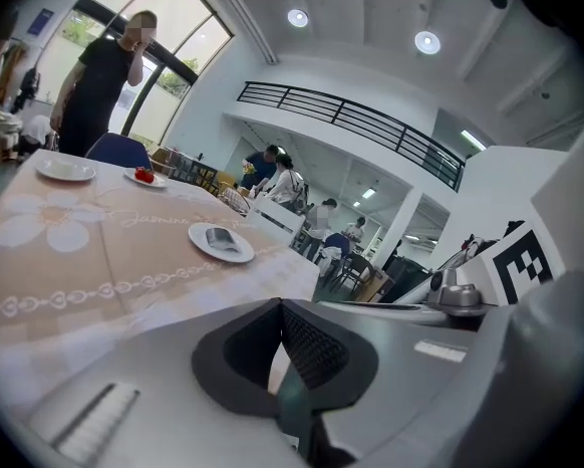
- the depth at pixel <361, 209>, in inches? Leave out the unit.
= 194.0
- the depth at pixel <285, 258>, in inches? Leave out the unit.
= 18.1
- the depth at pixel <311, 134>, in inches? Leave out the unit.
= 114.8
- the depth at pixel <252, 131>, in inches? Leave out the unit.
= 175.7
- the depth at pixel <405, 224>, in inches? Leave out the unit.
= 101.4
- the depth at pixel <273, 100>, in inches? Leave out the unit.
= 123.3
